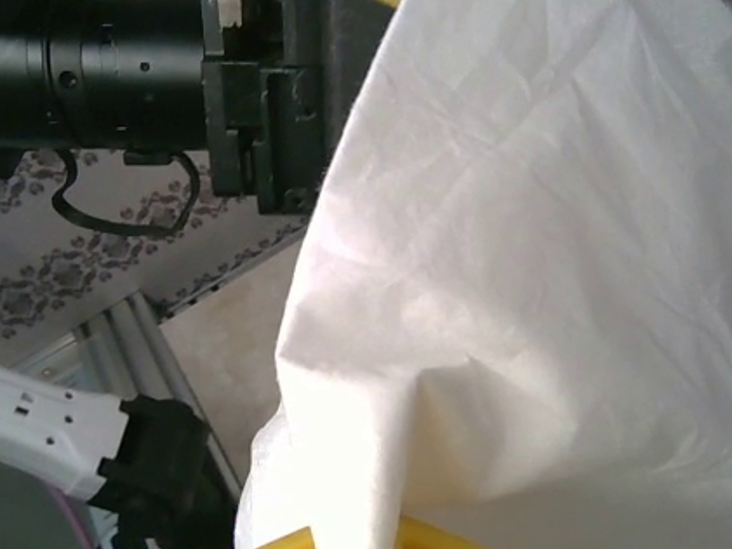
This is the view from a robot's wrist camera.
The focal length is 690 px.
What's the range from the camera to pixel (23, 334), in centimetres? 75.6 cm from the camera.
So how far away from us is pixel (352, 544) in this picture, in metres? Somewhere near 0.068 m.
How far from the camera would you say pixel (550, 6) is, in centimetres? The camera is 11.2 cm from pixel (550, 6).
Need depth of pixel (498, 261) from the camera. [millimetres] Roughly 91 mm.
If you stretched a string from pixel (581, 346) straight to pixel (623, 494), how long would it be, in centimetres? Straight line: 2.6 cm.
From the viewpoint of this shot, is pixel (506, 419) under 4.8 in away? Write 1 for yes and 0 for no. 1
